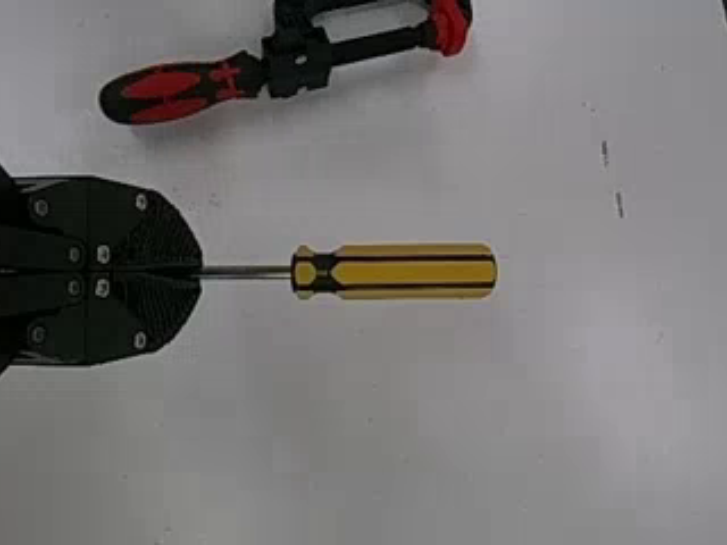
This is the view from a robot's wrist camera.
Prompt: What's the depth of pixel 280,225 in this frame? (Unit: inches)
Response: about 10.8 inches

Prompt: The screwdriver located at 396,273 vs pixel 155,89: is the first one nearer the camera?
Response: yes

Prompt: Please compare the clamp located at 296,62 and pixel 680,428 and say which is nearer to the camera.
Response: the clamp located at 296,62

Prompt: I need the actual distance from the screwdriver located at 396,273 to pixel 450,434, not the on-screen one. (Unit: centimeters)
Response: about 15.3 centimeters

